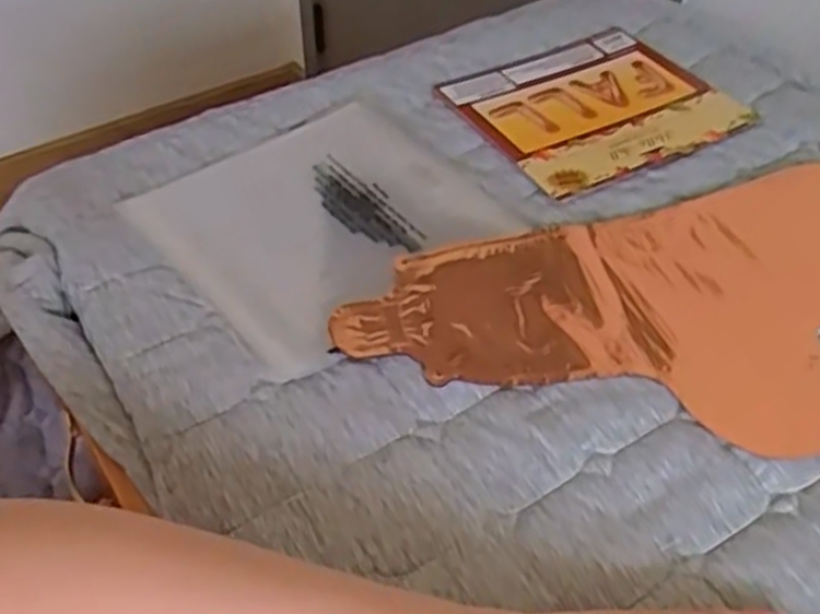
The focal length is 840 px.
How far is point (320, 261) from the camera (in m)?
0.566
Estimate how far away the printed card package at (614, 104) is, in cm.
67.4
